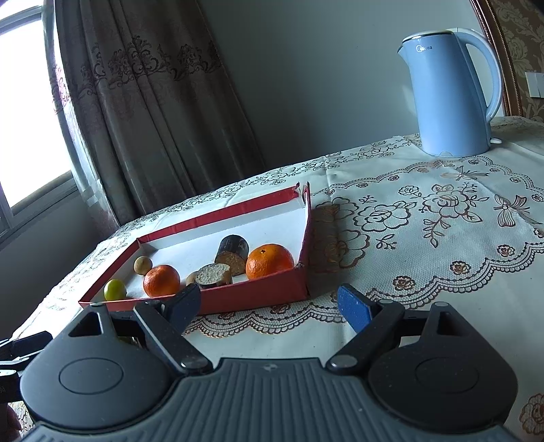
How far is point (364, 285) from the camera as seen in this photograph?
0.625 feet

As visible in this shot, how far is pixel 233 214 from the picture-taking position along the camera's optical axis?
385mm

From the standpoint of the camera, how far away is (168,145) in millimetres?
942

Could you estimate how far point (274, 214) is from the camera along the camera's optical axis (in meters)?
0.370

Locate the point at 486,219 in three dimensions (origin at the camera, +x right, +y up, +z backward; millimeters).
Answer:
(222, 8, -189)

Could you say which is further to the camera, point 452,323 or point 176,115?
point 176,115

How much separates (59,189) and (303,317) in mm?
1059

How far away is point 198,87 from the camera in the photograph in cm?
110.1

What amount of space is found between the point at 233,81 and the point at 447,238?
1347 mm

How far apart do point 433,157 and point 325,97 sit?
0.787 metres

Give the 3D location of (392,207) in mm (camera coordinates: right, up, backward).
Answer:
(149, 24, -283)

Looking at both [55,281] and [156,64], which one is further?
[156,64]

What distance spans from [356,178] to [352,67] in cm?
76.8

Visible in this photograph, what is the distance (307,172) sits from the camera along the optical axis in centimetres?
53.2

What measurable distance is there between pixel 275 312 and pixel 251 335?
0.094 ft

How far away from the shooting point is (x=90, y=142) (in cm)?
70.0

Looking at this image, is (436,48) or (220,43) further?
(220,43)

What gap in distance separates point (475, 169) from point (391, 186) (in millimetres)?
147

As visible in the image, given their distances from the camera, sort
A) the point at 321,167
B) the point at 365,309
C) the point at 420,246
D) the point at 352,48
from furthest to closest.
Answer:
the point at 352,48
the point at 321,167
the point at 420,246
the point at 365,309

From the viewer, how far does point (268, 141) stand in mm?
1307

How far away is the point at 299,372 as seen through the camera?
0.053 m

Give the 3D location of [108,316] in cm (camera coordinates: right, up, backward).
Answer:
(-5.8, -3.3, -7.5)

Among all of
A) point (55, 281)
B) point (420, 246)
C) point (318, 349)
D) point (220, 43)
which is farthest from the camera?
point (220, 43)
